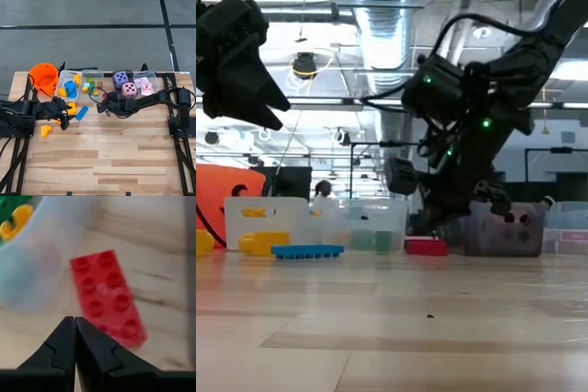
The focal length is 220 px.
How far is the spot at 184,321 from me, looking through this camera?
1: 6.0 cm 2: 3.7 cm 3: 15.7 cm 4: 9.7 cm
3

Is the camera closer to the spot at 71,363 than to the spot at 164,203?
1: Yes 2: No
1

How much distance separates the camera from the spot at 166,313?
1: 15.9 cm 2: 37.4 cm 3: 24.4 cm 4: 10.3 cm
1

